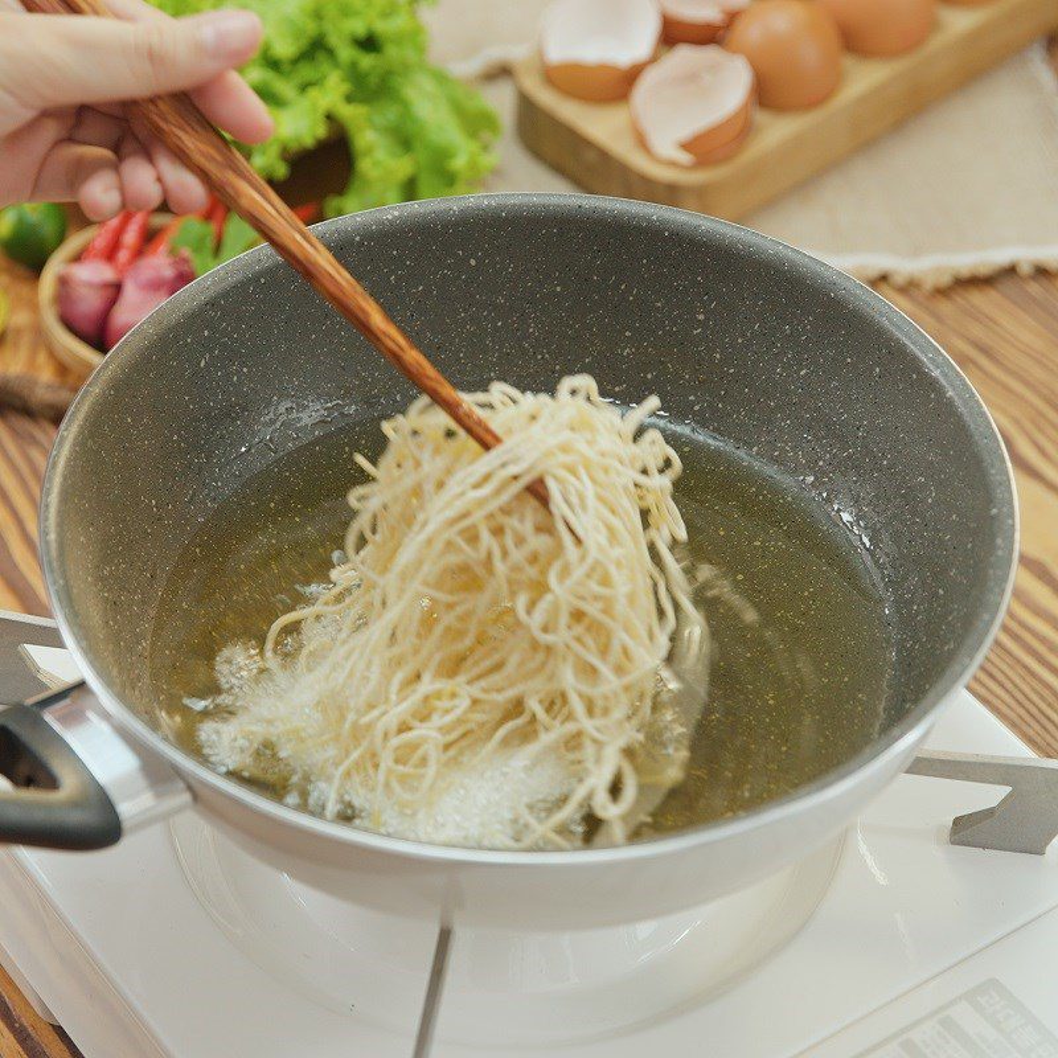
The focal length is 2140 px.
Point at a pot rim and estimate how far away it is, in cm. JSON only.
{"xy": [694, 835], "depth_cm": 49.9}
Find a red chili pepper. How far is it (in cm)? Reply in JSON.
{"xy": [131, 241], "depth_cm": 84.3}
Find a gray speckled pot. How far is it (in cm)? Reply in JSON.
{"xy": [538, 328], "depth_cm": 68.4}
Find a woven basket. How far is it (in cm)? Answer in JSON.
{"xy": [49, 302], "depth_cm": 82.0}
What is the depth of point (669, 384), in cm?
68.7
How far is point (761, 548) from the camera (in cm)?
65.1
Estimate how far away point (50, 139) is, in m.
0.68
